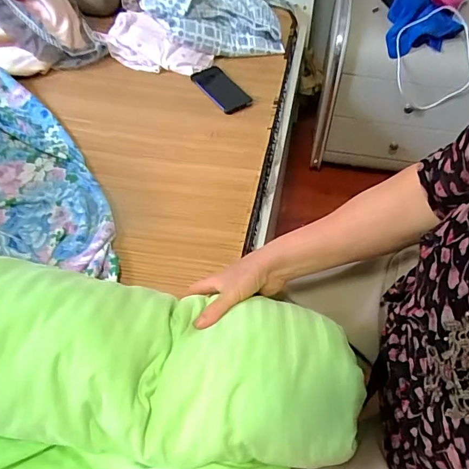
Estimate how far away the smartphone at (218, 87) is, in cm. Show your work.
Opposite edges: (203, 70), (243, 109)
Real span parallel to the image plane ≈ 13.0 cm
Span in the image = √((243 - 203)² + (109 - 70)²) = 56 px
Focal length ≈ 420 px
Distance = focal length · real span / span in the image = 420 · 13.0 / 56 = 97.5 cm
